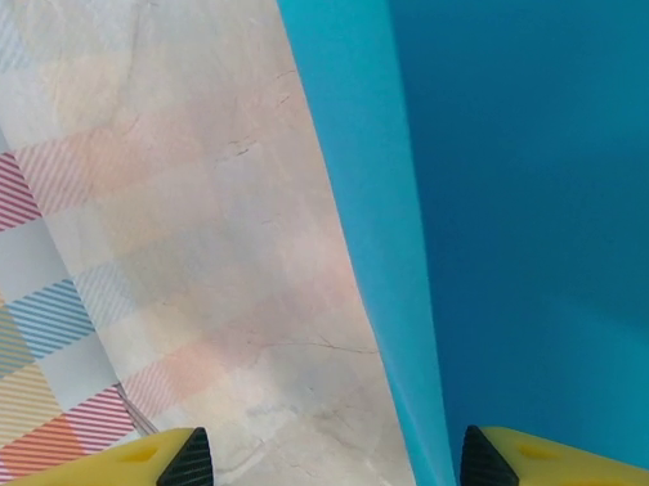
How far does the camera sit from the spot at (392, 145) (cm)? Its depth is about 12.1 centimeters.
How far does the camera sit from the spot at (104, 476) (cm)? Its depth is about 7.1 centimeters.
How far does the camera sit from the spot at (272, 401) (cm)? Its depth is about 26.7 centimeters.
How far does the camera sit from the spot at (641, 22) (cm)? Its depth is about 7.5 centimeters.
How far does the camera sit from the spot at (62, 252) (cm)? Its depth is about 59.3 centimeters.
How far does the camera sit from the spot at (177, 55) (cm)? Its depth is about 19.4 centimeters.
